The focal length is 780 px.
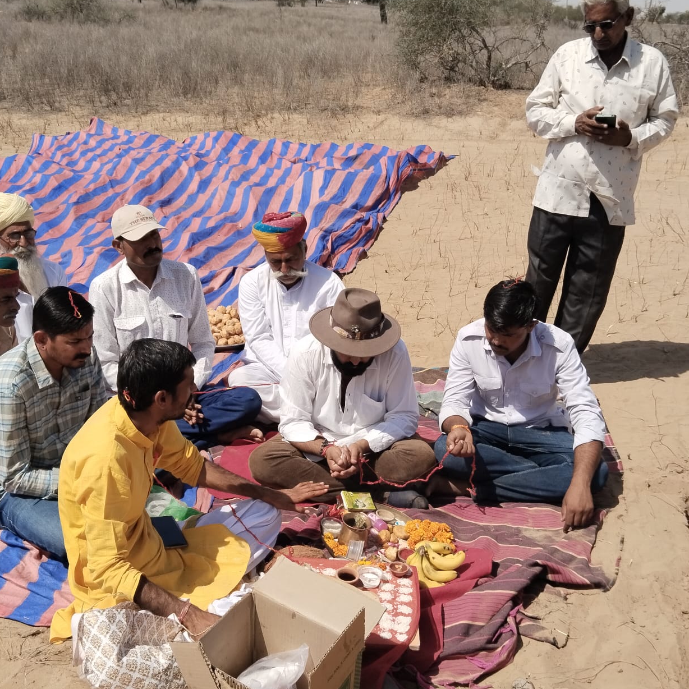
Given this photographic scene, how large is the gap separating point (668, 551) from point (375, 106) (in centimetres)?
1067

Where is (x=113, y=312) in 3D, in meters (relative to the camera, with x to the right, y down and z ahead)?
(-1.45, -0.20, 4.86)

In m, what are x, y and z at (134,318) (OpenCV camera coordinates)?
(-1.31, -0.16, 4.86)

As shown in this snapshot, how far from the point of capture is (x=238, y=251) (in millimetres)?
7244

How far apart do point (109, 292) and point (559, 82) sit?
10.3 ft

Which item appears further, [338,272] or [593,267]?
[338,272]

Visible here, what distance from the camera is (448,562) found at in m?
3.54

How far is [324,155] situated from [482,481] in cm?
589

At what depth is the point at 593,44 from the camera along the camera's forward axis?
16.0 feet

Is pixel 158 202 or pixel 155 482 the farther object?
pixel 158 202

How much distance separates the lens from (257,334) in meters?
5.23

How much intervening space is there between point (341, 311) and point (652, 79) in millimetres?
2559

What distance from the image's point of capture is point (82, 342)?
135 inches

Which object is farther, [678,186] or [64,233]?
[678,186]

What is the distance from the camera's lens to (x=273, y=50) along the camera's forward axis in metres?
17.1

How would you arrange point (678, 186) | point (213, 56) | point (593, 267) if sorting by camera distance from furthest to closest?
1. point (213, 56)
2. point (678, 186)
3. point (593, 267)

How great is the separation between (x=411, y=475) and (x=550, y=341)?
3.38ft

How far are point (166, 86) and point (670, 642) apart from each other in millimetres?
13648

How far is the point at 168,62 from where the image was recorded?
15.3m

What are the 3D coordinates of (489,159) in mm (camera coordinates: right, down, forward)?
(1888, -2407, 10254)

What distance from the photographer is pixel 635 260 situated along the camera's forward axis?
7248 mm

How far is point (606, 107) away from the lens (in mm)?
4923

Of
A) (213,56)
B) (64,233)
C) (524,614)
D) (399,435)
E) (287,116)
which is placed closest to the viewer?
(524,614)
